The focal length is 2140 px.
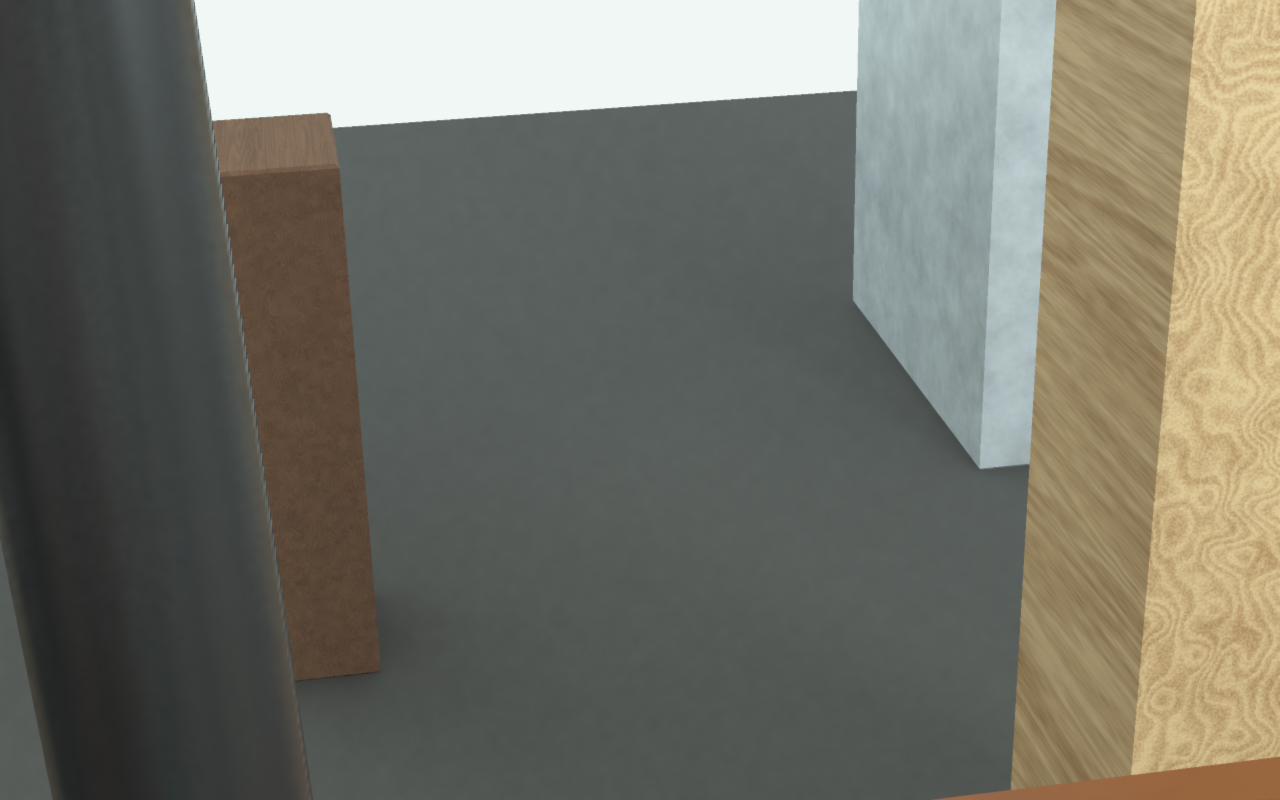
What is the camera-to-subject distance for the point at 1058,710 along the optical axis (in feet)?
5.653

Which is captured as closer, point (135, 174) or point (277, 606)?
point (135, 174)

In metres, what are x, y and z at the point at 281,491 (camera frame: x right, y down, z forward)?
(-0.394, 0.101, 2.348)

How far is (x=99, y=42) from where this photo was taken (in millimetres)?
337

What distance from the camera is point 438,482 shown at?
9.574ft

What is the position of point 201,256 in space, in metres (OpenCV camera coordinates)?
(-0.074, -0.024, 0.361)

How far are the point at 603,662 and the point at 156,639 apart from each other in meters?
2.117

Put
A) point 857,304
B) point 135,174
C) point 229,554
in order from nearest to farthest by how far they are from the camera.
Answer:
point 135,174 < point 229,554 < point 857,304

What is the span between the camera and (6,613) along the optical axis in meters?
2.611

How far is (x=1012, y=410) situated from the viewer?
9.464 ft

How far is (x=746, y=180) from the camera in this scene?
161.19 inches

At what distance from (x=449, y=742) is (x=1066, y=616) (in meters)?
0.867

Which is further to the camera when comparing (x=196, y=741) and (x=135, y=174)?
(x=196, y=741)

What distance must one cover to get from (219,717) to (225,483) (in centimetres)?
4.4

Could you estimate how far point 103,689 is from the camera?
37.7 cm

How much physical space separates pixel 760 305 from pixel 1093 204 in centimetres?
195.3

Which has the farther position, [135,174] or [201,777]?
[201,777]

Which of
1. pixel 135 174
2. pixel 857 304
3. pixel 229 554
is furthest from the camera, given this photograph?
pixel 857 304

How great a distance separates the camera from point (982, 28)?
2.732 m

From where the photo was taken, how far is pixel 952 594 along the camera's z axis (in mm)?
2603

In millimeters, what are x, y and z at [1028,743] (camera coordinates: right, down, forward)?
(329, 291, 1806)

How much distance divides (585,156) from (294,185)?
81.68 inches

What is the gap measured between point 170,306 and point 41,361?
0.023m
